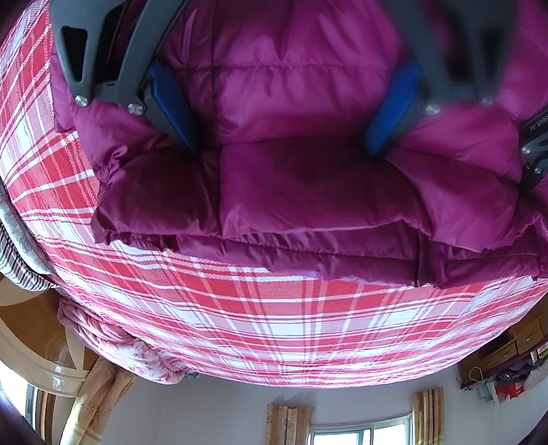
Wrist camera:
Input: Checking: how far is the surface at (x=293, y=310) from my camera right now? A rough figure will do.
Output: 0.24 m
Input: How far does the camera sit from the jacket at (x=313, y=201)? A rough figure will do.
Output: 0.09 m
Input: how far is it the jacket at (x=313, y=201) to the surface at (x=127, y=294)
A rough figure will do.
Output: 0.38 m
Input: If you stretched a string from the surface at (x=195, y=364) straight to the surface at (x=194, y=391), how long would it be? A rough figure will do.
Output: 1.21 m
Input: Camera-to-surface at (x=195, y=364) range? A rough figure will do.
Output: 0.72 m
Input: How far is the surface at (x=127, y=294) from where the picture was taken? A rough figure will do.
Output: 0.31 m
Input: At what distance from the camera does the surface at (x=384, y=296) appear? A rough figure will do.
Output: 0.22 m
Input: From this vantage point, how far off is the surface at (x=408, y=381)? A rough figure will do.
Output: 1.35 m
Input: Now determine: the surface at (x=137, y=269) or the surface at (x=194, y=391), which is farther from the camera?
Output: the surface at (x=194, y=391)
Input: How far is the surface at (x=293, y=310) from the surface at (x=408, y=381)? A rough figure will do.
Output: 2.15 m
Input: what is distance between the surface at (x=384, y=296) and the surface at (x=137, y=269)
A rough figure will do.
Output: 0.30 m
